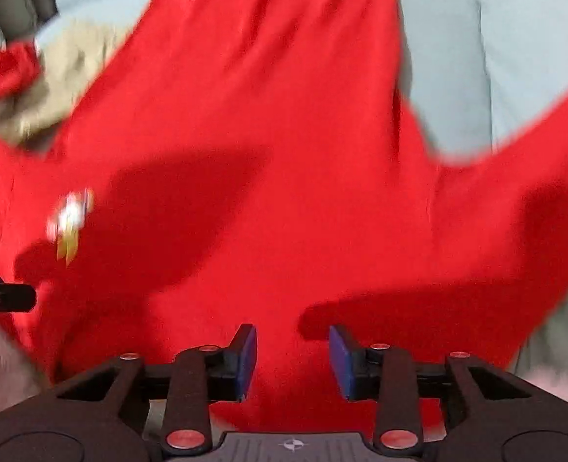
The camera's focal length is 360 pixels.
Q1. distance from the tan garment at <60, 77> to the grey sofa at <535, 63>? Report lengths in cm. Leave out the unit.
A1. 57.5

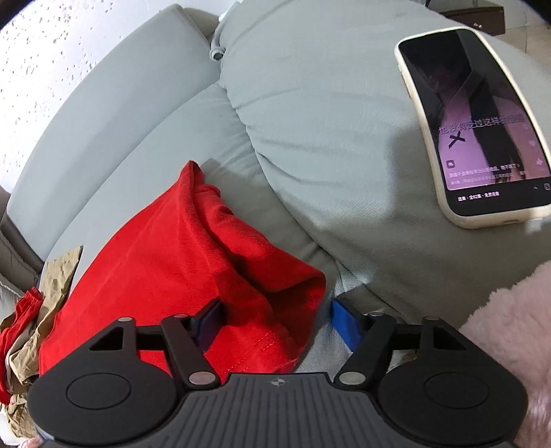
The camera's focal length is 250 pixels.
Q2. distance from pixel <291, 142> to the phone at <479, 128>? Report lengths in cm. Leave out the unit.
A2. 16.5

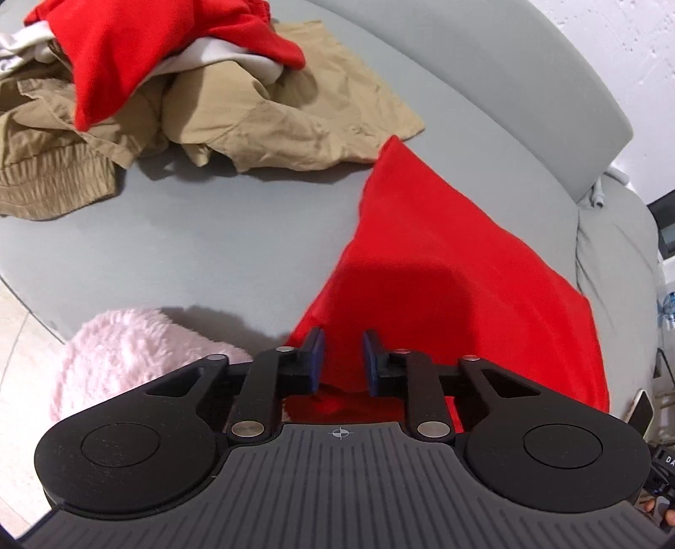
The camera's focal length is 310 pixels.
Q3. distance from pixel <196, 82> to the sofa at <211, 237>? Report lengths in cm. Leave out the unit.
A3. 10.0

